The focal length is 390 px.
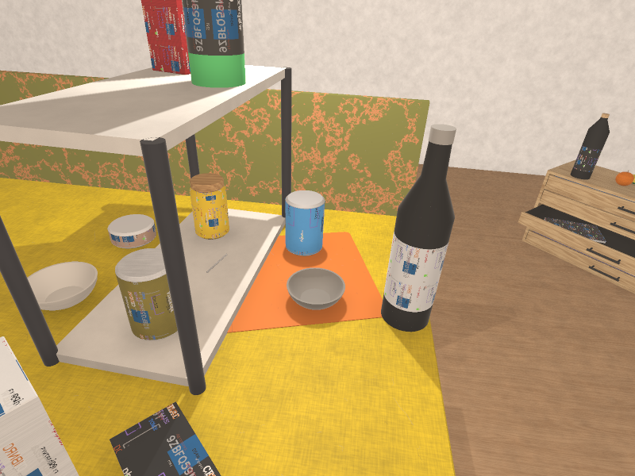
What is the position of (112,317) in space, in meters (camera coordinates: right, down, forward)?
(-0.303, 0.118, 0.575)

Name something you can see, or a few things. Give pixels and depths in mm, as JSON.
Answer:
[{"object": "can", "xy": [132, 231], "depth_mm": 748}, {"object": "jar", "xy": [209, 205], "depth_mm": 728}, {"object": "bowl", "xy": [63, 284], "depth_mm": 648}]

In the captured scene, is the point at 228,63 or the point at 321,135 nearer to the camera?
the point at 228,63

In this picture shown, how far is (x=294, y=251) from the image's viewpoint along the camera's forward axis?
0.754 meters

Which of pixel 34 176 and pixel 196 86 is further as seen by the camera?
pixel 34 176

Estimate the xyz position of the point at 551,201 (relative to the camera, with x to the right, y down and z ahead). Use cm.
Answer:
(123.3, -19.5, 205.6)

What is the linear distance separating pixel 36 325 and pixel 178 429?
23.1 cm

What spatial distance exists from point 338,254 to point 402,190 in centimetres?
36.6

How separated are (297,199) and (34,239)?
53.2 centimetres

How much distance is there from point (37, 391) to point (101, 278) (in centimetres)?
22.9

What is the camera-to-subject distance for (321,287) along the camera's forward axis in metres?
0.668

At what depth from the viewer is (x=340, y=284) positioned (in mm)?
646

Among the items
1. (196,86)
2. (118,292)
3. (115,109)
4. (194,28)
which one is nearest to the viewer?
(115,109)

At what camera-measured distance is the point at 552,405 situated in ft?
4.335

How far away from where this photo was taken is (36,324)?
479 millimetres

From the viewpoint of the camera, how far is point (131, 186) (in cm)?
115.0

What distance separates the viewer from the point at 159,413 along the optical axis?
42.6 centimetres

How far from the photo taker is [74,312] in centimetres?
60.2
